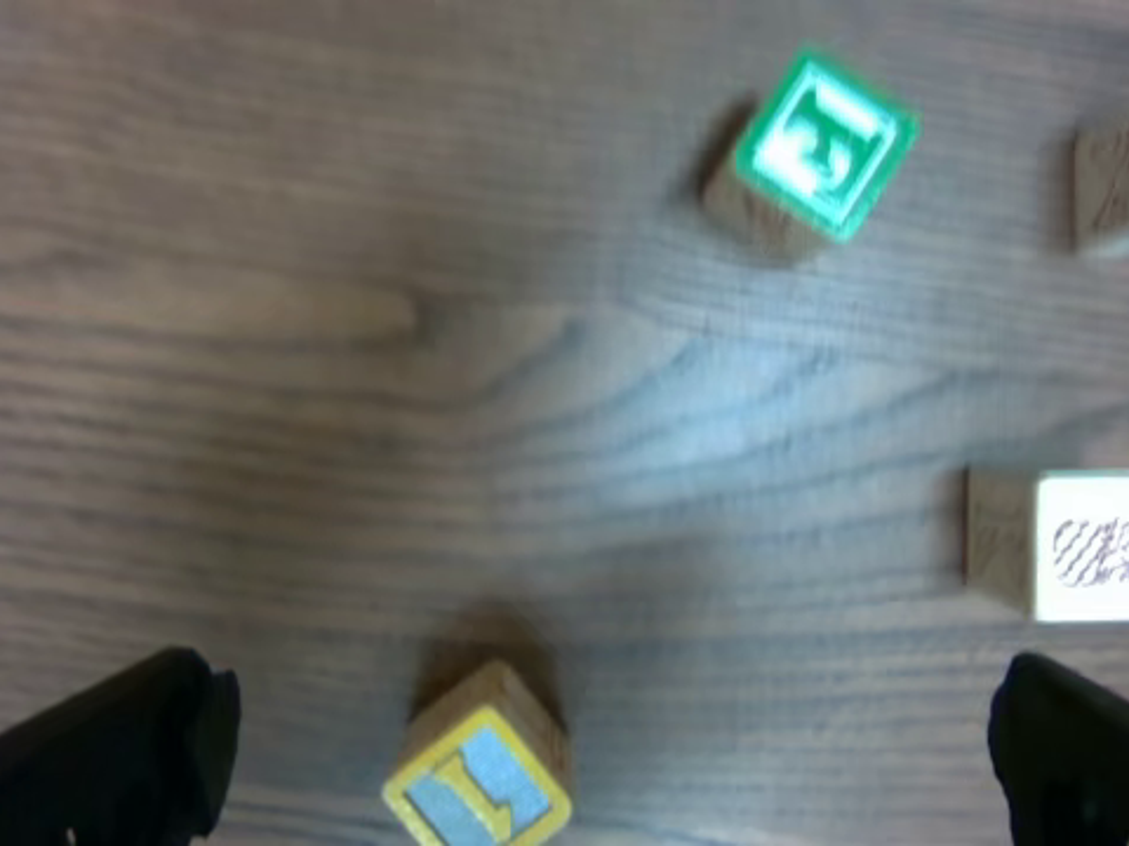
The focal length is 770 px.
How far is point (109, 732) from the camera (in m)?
0.07
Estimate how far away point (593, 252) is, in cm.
18.5
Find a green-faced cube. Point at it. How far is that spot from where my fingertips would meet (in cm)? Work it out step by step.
Where the fingertips would meet: at (580, 696), depth: about 9.5 cm
Green-faced cube: at (803, 177), depth: about 15.5 cm
Forward = object depth - fingertip depth = 15.5 - 9.5 = 6.0 cm
Right of the fingertips: about 4.5 cm
Down from the fingertips: about -8.4 cm
Straight-line distance = sqrt(forward^2 + right^2 + down^2) = sqrt(6.0^2 + 4.5^2 + (-8.4)^2) = 11.3 cm
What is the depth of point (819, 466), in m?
0.19
